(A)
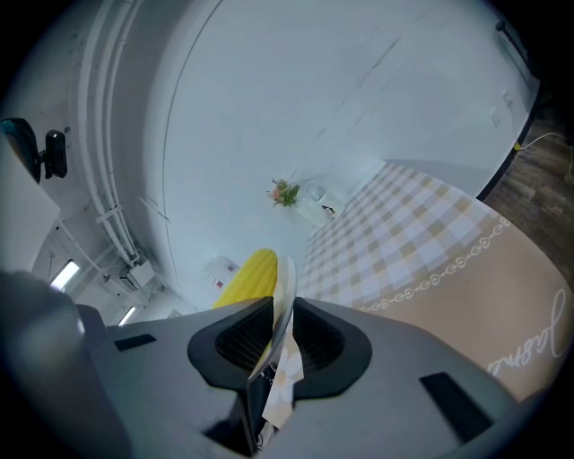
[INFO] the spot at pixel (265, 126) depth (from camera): 581 millimeters
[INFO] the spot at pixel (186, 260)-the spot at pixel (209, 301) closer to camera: the spot at pixel (186, 260)
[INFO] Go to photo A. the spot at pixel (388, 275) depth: 223 millimeters
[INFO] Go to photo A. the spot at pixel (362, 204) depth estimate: 487 millimeters
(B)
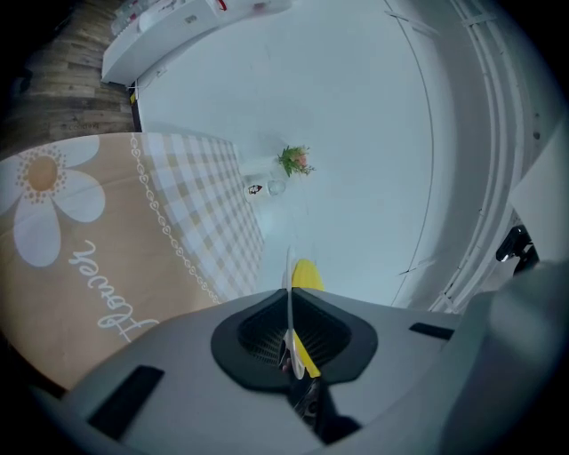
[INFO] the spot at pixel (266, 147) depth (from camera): 676 millimeters
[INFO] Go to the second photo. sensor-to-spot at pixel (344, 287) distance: 1093 millimeters
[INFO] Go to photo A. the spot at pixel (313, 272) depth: 523 millimeters
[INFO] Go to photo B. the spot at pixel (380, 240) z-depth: 884 millimeters
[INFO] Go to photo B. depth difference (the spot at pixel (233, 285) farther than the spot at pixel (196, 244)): 99 millimeters
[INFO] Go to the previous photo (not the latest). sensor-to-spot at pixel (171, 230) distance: 1440 millimeters
